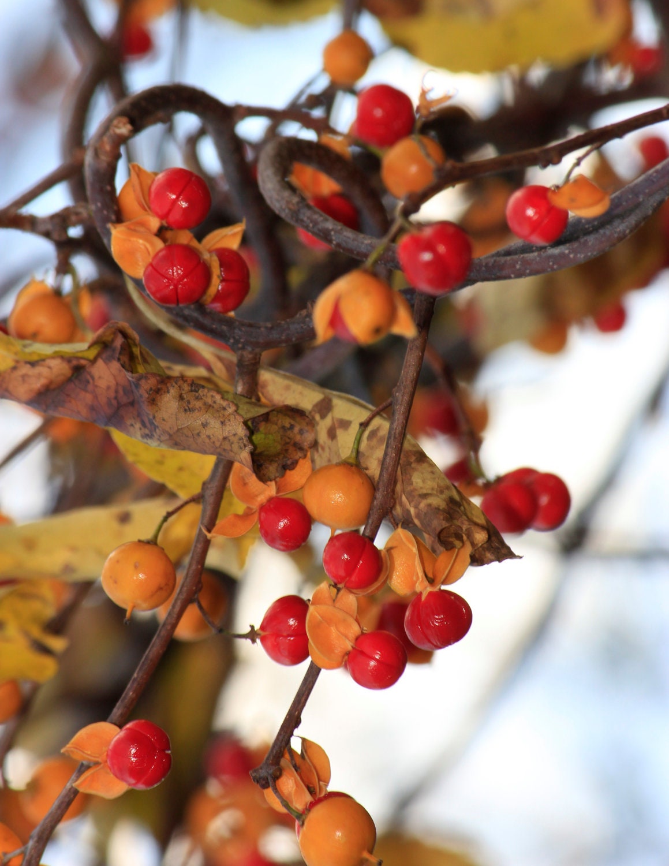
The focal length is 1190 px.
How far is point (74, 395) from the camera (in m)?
0.122
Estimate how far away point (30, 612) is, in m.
0.163
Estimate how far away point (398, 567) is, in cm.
11.9
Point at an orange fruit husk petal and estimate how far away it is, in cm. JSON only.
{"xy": [407, 563], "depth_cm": 11.9}
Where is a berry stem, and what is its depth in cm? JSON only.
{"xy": [400, 417], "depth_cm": 11.3}
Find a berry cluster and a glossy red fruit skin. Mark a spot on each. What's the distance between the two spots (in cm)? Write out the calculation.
Berry cluster: pixel (175, 245), depth ≈ 12.3 cm
Glossy red fruit skin: pixel (139, 754), depth ≈ 12.2 cm
Offset in the image plane ≈ 5.2 cm
Depth offset = 12.3 - 12.2 = 0.1 cm
Distance = √(offset in the image plane² + depth offset²) = √(5.2² + 0.1²) = 5.2 cm
